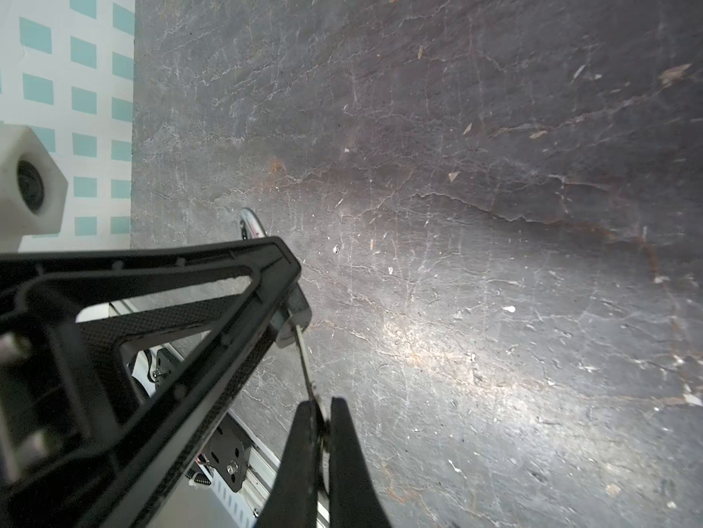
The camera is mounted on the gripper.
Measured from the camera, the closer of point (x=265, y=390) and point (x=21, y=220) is point (x=21, y=220).
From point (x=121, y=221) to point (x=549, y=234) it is sixty-one centimetres.
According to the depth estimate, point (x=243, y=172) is twenty-seven centimetres from the camera.
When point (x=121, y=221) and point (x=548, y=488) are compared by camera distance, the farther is point (x=121, y=221).
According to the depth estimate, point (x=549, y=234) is sixteen centimetres from the camera.
